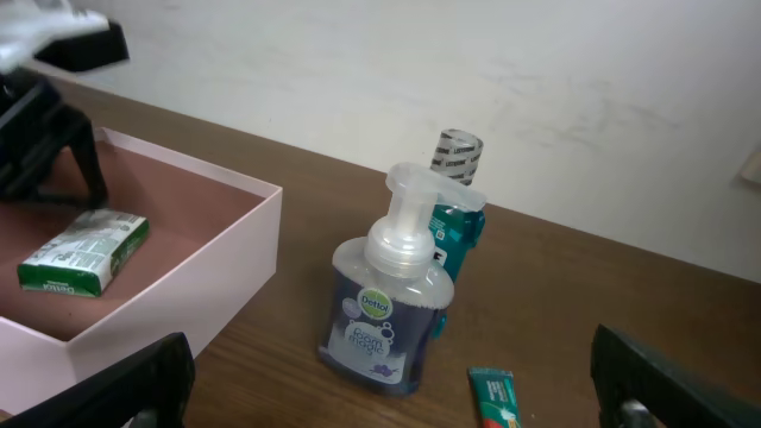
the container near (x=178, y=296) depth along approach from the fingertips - 11.5 cm.
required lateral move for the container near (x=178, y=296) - Left.
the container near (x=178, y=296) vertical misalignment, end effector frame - 6.9 cm down.
